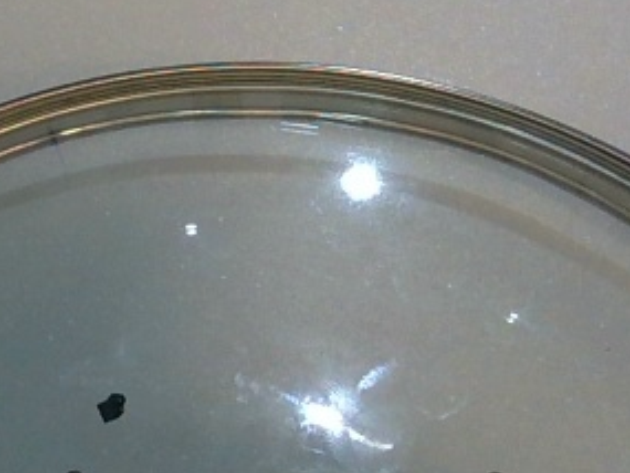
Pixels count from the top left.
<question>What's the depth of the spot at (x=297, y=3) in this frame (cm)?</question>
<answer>Around 20 centimetres</answer>
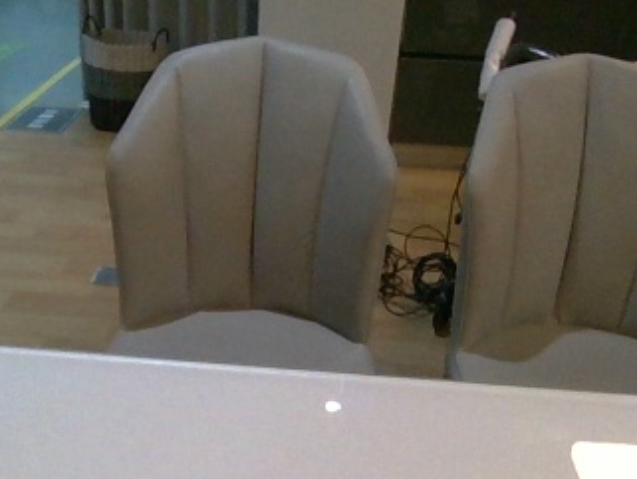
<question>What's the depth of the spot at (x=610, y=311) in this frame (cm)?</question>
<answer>Around 148 centimetres</answer>
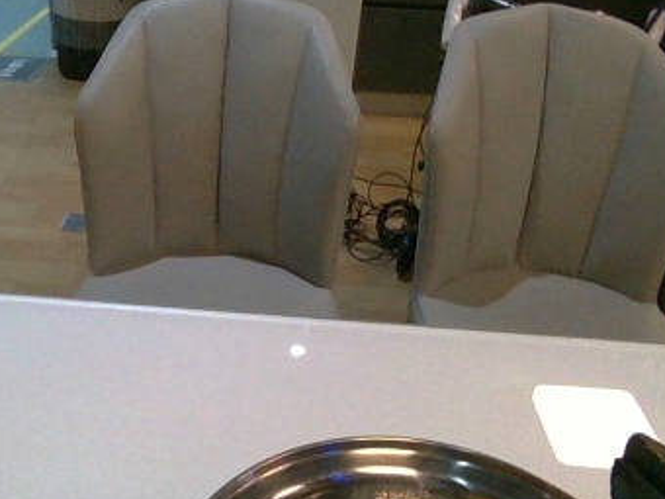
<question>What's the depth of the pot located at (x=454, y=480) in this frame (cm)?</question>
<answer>Around 41 centimetres</answer>
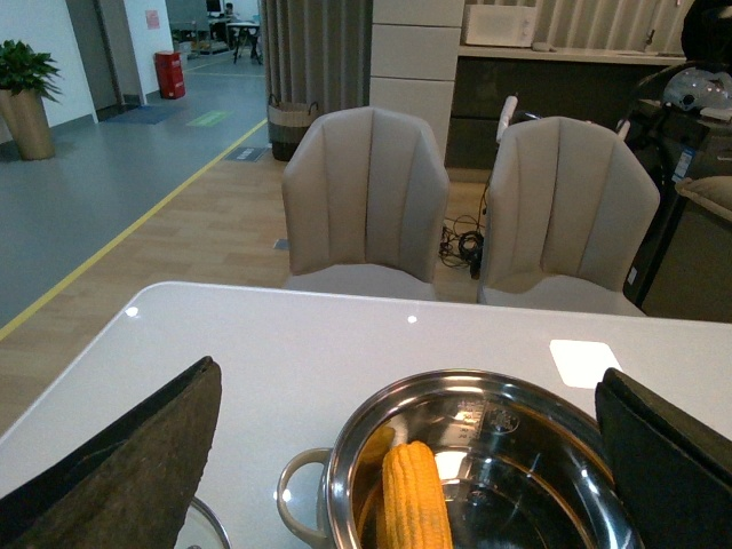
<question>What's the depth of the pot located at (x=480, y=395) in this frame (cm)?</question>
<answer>Around 41 centimetres</answer>
